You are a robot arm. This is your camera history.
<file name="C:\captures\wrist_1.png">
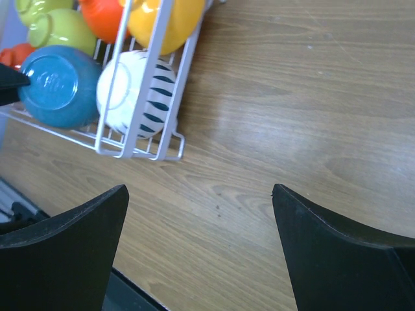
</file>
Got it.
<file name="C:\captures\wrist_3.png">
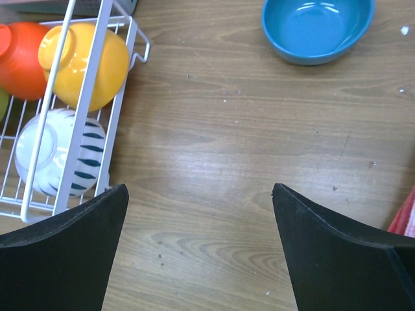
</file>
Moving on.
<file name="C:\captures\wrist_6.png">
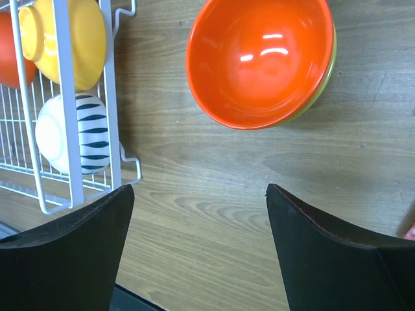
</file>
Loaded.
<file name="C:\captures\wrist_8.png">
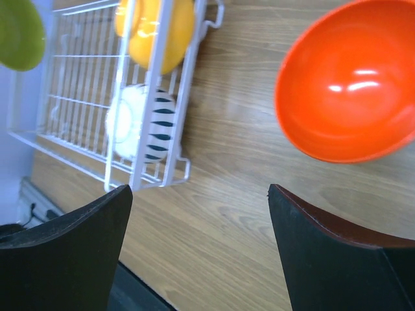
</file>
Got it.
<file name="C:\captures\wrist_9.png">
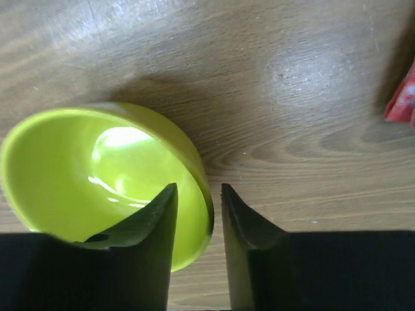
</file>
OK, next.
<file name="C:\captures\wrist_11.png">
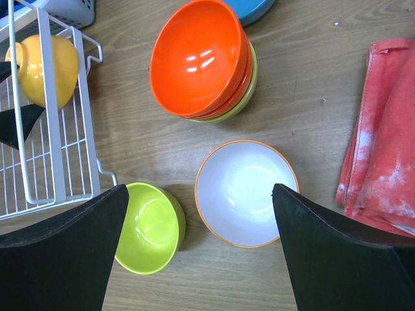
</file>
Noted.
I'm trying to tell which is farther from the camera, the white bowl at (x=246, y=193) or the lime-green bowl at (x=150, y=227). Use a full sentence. Between the white bowl at (x=246, y=193) and the lime-green bowl at (x=150, y=227), the object deeper in the scene is the lime-green bowl.
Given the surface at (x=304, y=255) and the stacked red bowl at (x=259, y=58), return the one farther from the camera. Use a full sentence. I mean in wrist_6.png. Checking the surface at (x=304, y=255) against the stacked red bowl at (x=259, y=58), the farther from the camera turns out to be the stacked red bowl at (x=259, y=58).
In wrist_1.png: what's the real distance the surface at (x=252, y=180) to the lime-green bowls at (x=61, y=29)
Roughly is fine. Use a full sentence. Measured point to point, the surface at (x=252, y=180) and the lime-green bowls at (x=61, y=29) are 352 millimetres apart.
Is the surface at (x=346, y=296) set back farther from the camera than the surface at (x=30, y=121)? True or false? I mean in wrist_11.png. False.
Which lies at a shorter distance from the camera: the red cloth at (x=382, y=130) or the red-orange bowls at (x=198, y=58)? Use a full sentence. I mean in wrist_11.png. Measured from the camera, the closer of the red cloth at (x=382, y=130) and the red-orange bowls at (x=198, y=58) is the red cloth.
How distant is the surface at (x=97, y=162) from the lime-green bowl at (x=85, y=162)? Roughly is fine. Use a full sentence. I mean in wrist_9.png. The distance of the lime-green bowl at (x=85, y=162) from the surface at (x=97, y=162) is about 7 millimetres.
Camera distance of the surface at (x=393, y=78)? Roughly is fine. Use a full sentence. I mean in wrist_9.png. The surface at (x=393, y=78) is at a depth of 131 millimetres.
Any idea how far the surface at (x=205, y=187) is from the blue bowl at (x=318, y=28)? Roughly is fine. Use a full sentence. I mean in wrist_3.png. The distance separating the surface at (x=205, y=187) and the blue bowl at (x=318, y=28) is roughly 241 millimetres.
